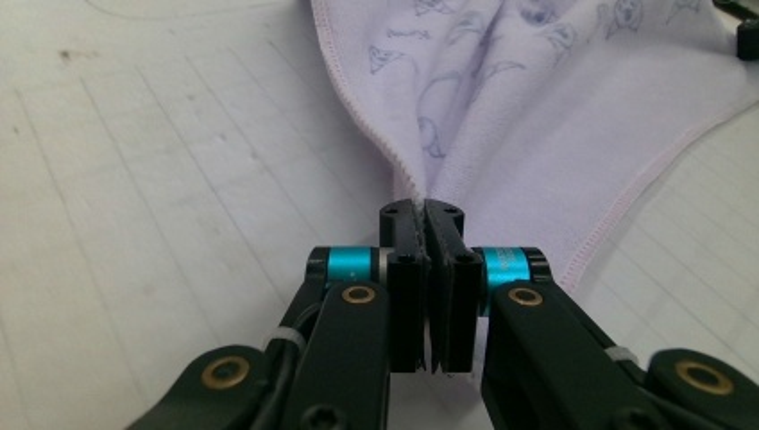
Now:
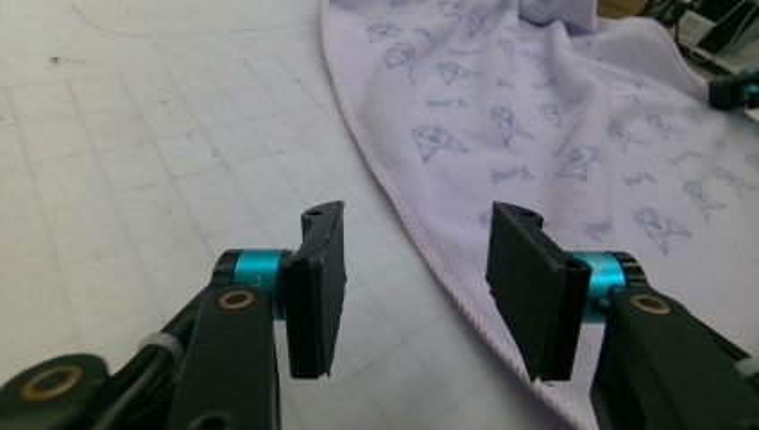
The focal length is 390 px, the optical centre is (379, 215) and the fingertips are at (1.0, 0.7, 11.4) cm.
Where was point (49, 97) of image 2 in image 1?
[65, 100]
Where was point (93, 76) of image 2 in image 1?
[110, 71]
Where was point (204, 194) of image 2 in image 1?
[251, 205]
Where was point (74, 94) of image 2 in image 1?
[92, 94]
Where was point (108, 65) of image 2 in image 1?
[123, 57]
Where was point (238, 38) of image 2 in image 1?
[260, 14]
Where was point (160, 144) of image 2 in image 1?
[194, 148]
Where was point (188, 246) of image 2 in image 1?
[243, 270]
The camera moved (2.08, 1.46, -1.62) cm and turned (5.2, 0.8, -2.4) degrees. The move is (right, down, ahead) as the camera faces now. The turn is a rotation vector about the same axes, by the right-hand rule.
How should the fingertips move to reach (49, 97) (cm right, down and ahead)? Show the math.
Same point in image 1: (65, 100)
Lens distortion: small
Without the rotation = (65, 100) rotated by (-5.2, -0.8, 2.4) degrees = (68, 124)
Parallax in y = 124 − 97 = 27 px
Pixels from centre = 124 − 215 = -91 px
Depth = (focal length × move down − pixels from centre × move ahead) ÷ parallax = (390 × 1.46 − (-91) × (-1.62)) ÷ 27 = (569.4 − 147.42) ÷ 27 = 421.98 ÷ 27 = 15.6 cm
Right of the camera ≈ -13.4 cm
Down from the camera ≈ -4.8 cm
From the fingertips = (right, down, depth) − fingertips = (-13.4, -4.8, 15.6) − (1.0, 0.7, 11.4) = (-14.4, -5.5, 4.2) cm
Would closing now pinch that exact spot? no
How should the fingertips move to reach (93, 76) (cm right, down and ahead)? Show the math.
Same point in image 1: (110, 71)
Lens distortion: small
Without the rotation = (110, 71) rotated by (-5.2, -0.8, 2.4) degrees = (116, 98)
Parallax in x = 116 − 93 = 23 px
Pixels from centre = 116 − 379 = -263 px
Depth = (focal length × move right − pixels from centre × move ahead) ÷ parallax = (390 × 2.08 − (-263) × (-1.62)) ÷ 23 = (811.2 − 426.06) ÷ 23 = 385.14 ÷ 23 = 16.7 cm
Right of the camera ≈ -12.4 cm
Down from the camera ≈ -6.0 cm
From the fingertips = (right, down, depth) − fingertips = (-12.4, -6.0, 16.7) − (1.0, 0.7, 11.4) = (-13.4, -6.7, 5.3) cm
Would closing now pinch that exact spot? no
